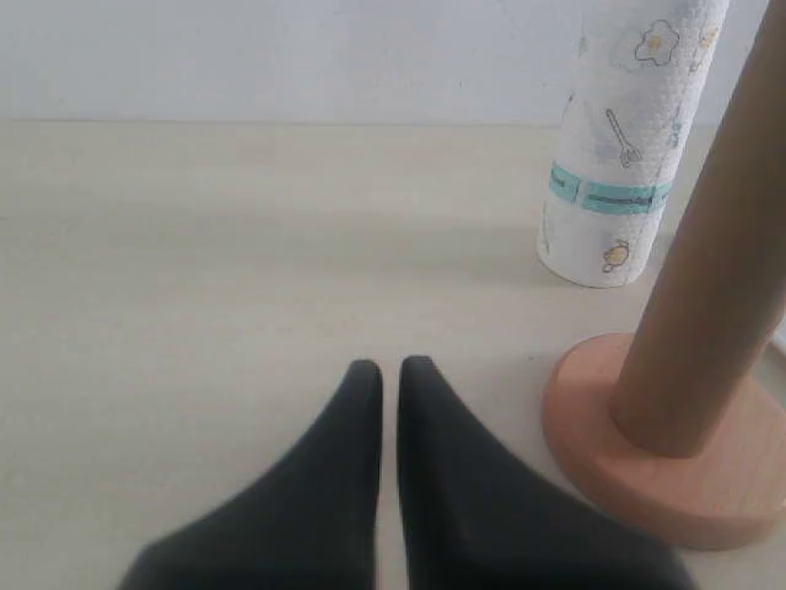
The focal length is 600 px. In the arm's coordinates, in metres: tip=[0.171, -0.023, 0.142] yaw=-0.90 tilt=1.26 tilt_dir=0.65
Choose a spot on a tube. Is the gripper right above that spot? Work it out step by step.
Tube: at (712, 258)
Spot straight below the gripper: below the image
Error right in the image: about 0.131 m
Error up in the image: about 0.122 m
Image right, in the arm's axes = (cos(yaw), sin(yaw)) = (cos(-0.90), sin(-0.90)) = (0.622, -0.783)
Image up, in the arm's axes = (-sin(yaw), cos(yaw)) = (0.783, 0.622)
Move = error right * image right + error up * image up = 0.131 * (0.622, -0.783) + 0.122 * (0.783, 0.622) = (0.177, -0.027) m
Target = tip + move = (0.171, -0.023) + (0.177, -0.027) = (0.348, -0.050) m
Distance to move = sqrt(0.177^2 + (-0.027)^2) = 0.179 m
Lined up (within 0.02 m)? 0.179 >= 0.02, so no
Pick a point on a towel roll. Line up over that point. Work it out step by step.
Towel roll: at (620, 161)
Spot straight below the gripper: below the image
Error right in the image: about 0.150 m
Error up in the image: about 0.271 m
Image right, in the arm's axes = (cos(yaw), sin(yaw)) = (cos(-0.90), sin(-0.90)) = (0.622, -0.783)
Image up, in the arm's axes = (-sin(yaw), cos(yaw)) = (0.783, 0.622)
Move = error right * image right + error up * image up = 0.150 * (0.622, -0.783) + 0.271 * (0.783, 0.622) = (0.305, 0.051) m
Target = tip + move = (0.171, -0.023) + (0.305, 0.051) = (0.476, 0.028) m
Distance to move = sqrt(0.305^2 + 0.051^2) = 0.309 m
Lined up already (within 0.02 m)? 0.309 >= 0.02, so no
